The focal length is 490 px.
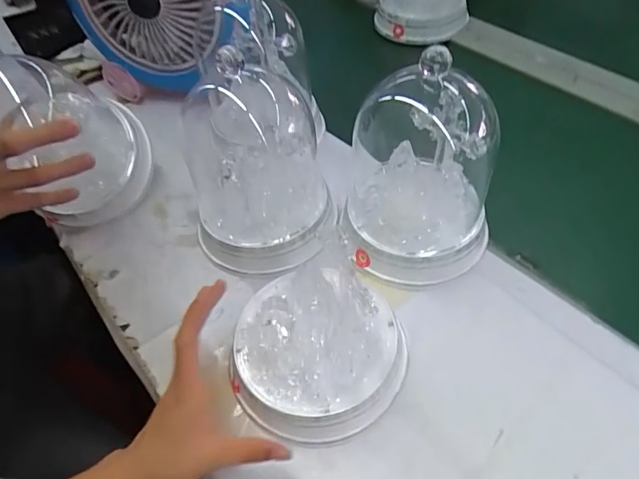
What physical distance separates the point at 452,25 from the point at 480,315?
21.18 inches

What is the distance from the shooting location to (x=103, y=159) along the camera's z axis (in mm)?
545

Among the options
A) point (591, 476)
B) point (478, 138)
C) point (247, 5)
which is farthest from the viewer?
point (247, 5)

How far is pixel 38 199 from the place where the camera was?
44.0cm

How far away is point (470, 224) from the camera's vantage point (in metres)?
0.47

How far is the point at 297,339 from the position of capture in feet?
1.33

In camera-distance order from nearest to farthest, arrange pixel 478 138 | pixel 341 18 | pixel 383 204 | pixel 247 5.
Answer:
pixel 478 138
pixel 383 204
pixel 247 5
pixel 341 18

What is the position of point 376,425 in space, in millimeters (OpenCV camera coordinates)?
(46, 150, 391)

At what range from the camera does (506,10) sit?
112.0 centimetres

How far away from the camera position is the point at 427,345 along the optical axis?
0.44m

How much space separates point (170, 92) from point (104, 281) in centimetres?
33.8

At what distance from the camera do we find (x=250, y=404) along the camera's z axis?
0.39 metres

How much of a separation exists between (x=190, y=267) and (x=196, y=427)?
0.22 metres

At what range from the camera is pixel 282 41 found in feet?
1.89

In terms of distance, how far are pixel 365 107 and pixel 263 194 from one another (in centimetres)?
15.1

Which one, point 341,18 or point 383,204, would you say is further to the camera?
point 341,18

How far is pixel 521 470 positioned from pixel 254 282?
28.7 cm

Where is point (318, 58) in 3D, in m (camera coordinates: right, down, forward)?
(-0.002, -0.319, 0.857)

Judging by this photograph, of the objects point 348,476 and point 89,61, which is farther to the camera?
point 89,61

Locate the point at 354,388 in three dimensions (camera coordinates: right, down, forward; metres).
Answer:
(0.027, 0.116, 0.377)

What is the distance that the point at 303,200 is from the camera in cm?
51.8

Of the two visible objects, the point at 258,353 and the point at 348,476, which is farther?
the point at 258,353
